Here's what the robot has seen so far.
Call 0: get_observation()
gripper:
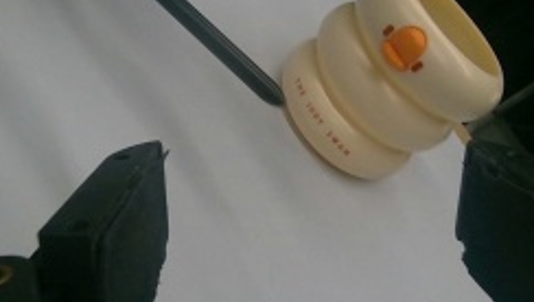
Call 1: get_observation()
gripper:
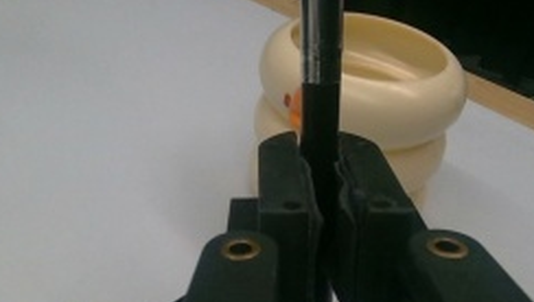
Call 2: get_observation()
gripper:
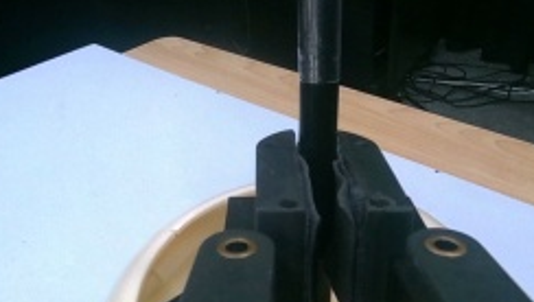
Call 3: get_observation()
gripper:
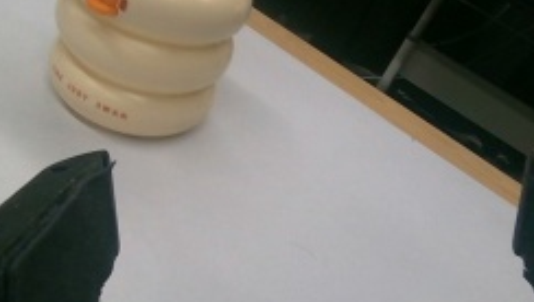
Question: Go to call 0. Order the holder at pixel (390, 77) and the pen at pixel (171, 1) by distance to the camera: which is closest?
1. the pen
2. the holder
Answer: 1

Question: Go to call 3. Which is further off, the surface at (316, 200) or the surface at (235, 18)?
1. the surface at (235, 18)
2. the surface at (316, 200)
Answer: 2

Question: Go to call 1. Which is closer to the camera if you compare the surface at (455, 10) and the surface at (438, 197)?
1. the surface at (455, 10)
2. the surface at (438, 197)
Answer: 2

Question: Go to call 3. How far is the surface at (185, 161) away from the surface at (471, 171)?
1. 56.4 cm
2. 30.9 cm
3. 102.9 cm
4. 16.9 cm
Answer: 2

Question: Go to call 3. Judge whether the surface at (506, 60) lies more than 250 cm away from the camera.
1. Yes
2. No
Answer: 2

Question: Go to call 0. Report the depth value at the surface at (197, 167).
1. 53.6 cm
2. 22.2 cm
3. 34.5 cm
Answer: 2

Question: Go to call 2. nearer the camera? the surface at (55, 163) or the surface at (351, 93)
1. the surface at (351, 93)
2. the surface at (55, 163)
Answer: 2

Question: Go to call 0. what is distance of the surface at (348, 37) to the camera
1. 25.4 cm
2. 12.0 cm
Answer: 1

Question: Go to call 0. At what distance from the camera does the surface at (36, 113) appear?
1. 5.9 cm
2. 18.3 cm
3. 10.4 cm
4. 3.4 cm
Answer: 2

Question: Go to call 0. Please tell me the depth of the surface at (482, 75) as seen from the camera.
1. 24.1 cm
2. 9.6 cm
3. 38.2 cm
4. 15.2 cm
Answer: 1

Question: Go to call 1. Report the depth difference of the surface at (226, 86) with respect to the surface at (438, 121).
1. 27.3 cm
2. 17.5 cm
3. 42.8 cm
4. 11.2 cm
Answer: 2

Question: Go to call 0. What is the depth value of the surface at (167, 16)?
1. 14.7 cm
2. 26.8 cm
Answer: 2

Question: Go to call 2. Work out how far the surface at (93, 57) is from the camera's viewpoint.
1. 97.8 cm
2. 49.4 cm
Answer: 2

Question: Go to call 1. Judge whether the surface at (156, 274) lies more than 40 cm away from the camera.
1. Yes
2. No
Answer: 2

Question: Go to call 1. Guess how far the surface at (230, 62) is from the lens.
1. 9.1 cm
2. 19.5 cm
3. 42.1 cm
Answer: 3

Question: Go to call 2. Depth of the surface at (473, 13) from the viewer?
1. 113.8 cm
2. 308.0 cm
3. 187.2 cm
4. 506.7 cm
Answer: 3

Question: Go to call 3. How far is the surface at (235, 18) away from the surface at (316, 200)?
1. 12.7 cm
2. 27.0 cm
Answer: 1

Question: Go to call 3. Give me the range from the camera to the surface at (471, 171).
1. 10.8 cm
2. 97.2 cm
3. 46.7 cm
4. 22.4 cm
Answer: 3

